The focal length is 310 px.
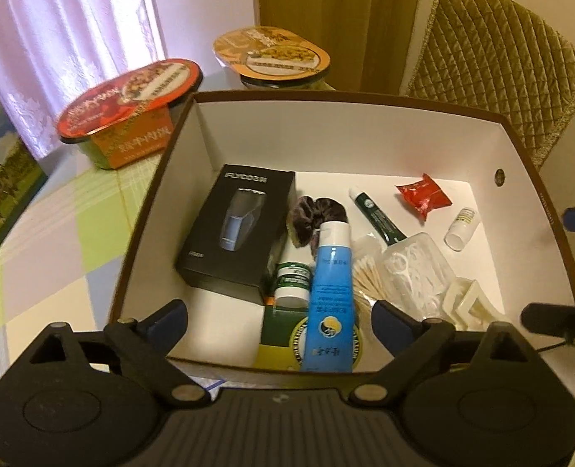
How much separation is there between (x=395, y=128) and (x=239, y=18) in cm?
44.8

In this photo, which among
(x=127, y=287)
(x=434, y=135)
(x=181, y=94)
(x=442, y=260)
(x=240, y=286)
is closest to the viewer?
(x=127, y=287)

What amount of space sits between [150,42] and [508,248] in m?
1.35

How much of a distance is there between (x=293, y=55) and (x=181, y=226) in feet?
0.90

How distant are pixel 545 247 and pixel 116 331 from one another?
315mm

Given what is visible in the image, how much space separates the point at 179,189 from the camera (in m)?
0.27

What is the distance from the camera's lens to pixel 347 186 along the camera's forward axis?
362mm

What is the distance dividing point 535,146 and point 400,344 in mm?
704

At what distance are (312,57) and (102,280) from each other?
14.91 inches

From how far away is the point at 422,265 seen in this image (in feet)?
0.91

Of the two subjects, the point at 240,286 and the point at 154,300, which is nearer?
the point at 154,300

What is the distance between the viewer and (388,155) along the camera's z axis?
0.34m

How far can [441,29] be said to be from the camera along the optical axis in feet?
1.90

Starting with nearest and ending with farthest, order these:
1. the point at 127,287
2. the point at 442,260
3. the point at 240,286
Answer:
the point at 127,287 < the point at 240,286 < the point at 442,260

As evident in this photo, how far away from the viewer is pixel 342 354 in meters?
0.25

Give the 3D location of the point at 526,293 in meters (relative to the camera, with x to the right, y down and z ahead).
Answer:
(0.234, 0.059, 0.235)

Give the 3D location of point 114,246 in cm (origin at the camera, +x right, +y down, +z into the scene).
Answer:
(-19.9, 1.5, 32.2)

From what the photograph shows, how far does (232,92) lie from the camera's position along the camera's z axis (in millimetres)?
280

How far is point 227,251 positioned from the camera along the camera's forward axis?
26.6cm

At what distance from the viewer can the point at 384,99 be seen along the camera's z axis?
27.6 centimetres

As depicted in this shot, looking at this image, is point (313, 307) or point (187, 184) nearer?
point (313, 307)

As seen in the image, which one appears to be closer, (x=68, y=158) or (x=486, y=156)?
(x=486, y=156)

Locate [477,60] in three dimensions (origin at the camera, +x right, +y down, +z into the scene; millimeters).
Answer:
(452, -406, 555)
